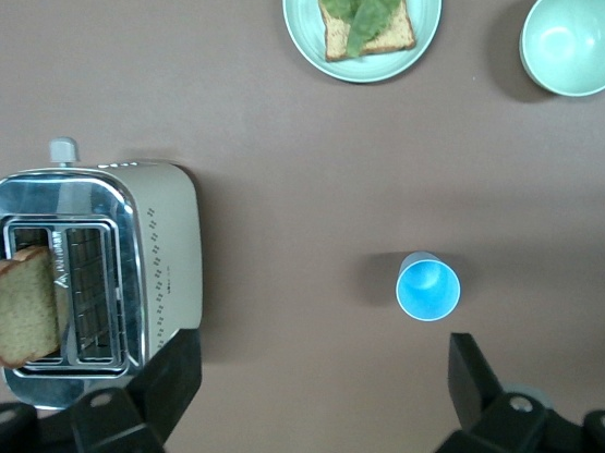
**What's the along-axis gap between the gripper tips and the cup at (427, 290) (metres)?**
0.415

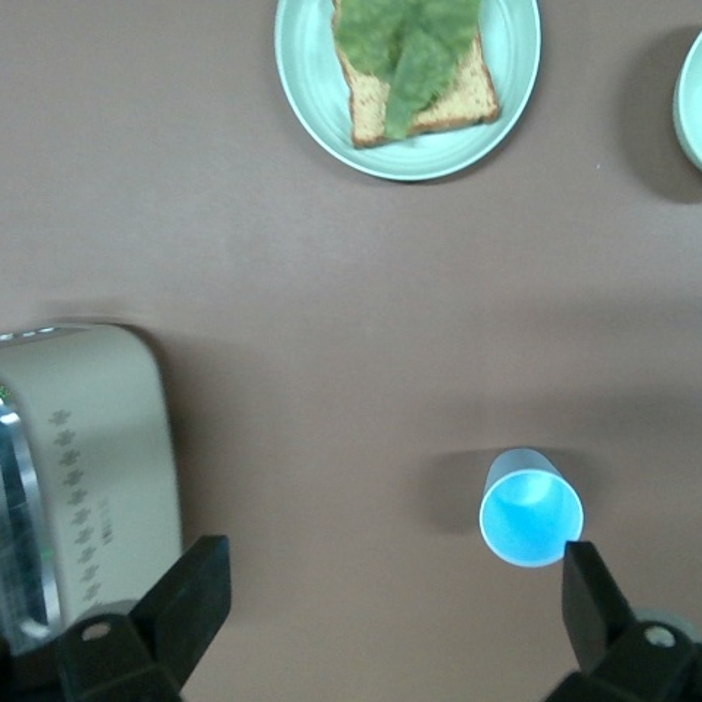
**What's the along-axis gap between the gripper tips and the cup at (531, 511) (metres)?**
0.326

